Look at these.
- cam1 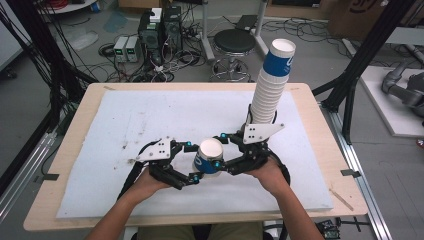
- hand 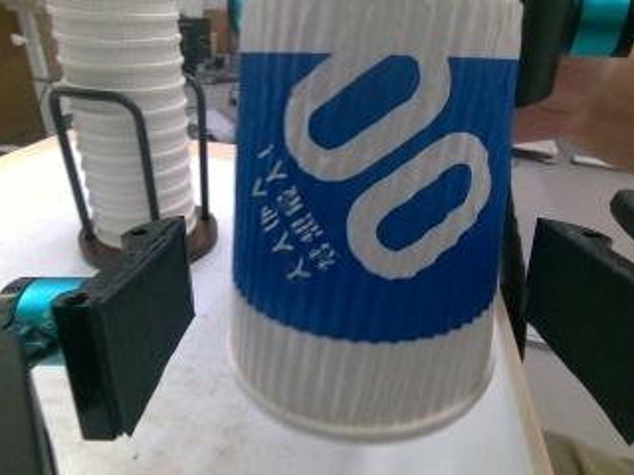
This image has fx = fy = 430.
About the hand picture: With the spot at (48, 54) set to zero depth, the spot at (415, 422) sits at -182.7 centimetres.
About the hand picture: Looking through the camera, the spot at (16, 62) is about 216.1 centimetres away.
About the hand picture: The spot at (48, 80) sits 191.9 centimetres from the camera.
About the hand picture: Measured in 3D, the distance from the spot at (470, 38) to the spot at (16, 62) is 273.2 centimetres.
